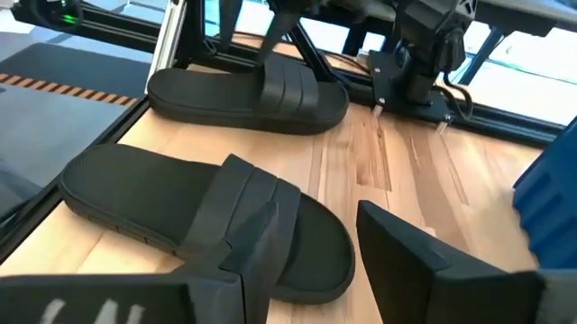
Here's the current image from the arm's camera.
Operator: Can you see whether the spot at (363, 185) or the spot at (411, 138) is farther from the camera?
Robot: The spot at (411, 138)
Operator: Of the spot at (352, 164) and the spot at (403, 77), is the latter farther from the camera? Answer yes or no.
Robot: Yes
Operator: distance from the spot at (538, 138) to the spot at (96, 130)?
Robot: 1657 mm
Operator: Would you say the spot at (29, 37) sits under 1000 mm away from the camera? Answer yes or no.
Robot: No
